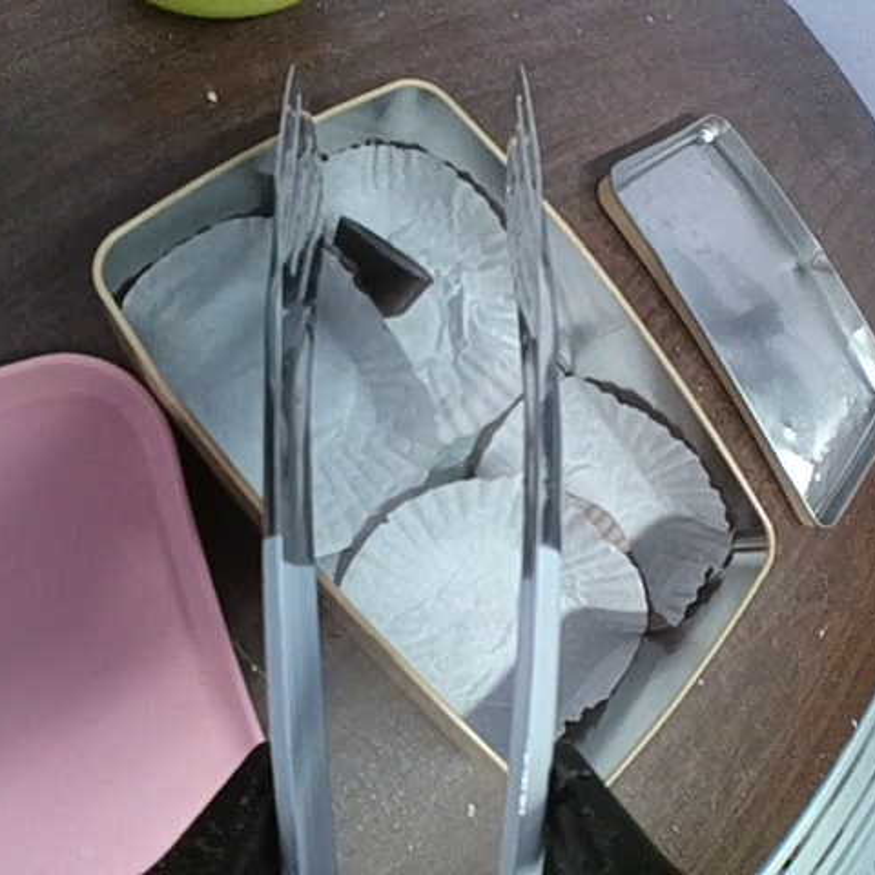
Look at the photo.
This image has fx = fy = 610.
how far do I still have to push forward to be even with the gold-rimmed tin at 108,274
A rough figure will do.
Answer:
I'd say 7 cm.
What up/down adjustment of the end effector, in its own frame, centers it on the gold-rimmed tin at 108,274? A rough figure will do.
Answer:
Move 7 cm up.
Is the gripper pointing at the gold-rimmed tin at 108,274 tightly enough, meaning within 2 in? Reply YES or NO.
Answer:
NO.
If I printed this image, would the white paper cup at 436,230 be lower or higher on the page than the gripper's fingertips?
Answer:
The white paper cup at 436,230 is higher in the image.
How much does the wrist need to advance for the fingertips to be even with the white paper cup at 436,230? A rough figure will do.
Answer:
Approximately 14 cm.
